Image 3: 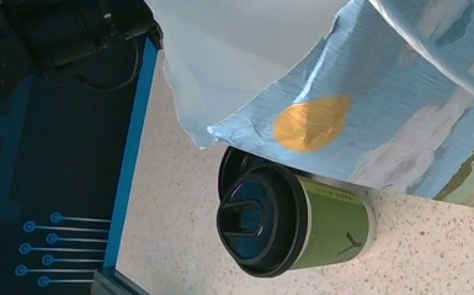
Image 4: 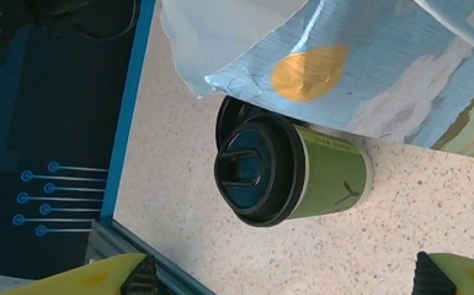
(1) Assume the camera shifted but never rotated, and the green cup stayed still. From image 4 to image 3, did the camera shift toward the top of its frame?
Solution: yes
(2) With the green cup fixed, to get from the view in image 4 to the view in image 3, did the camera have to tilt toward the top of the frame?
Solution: yes
